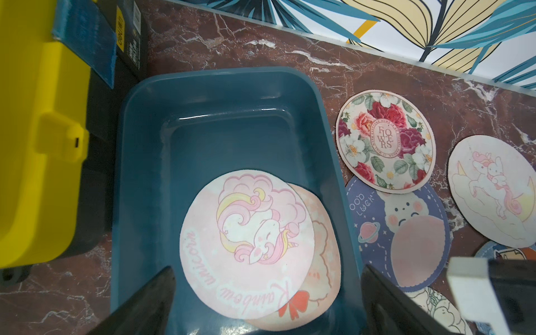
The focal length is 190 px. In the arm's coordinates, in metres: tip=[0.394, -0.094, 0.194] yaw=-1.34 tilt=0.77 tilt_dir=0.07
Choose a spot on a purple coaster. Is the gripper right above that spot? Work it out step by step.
Purple coaster: pixel (401, 228)
Where the gripper would land: (249, 243)
Gap right in the image ≈ 0.232 m
Gap up in the image ≈ 0.015 m
Image right, in the arm's axes = (cos(yaw), sin(yaw)) = (cos(-1.34), sin(-1.34)) = (0.229, -0.973)
Image up, in the arm's axes = (-sin(yaw), cos(yaw)) = (0.973, 0.229)
Move = gap right · image right + gap up · image up = 0.232 · (0.229, -0.973) + 0.015 · (0.973, 0.229) = (0.068, -0.222) m
Goal = tip + move = (0.394, -0.094) + (0.068, -0.222) = (0.462, -0.316) m
Length of the move = √(0.068² + (-0.222)²) = 0.232 m
Lined up (within 0.02 m)? 0.232 ≥ 0.02, so no
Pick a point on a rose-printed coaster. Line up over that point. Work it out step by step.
Rose-printed coaster: pixel (386, 142)
Where the gripper would land: (249, 243)
Gap right in the image ≈ 0.229 m
Gap up in the image ≈ 0.147 m
Image right, in the arm's axes = (cos(yaw), sin(yaw)) = (cos(-1.34), sin(-1.34)) = (0.229, -0.973)
Image up, in the arm's axes = (-sin(yaw), cos(yaw)) = (0.973, 0.229)
Move = gap right · image right + gap up · image up = 0.229 · (0.229, -0.973) + 0.147 · (0.973, 0.229) = (0.195, -0.189) m
Goal = tip + move = (0.394, -0.094) + (0.195, -0.189) = (0.589, -0.283) m
Length of the move = √(0.195² + (-0.189)²) = 0.272 m
Lined up already (within 0.02 m)? 0.272 ≥ 0.02, so no
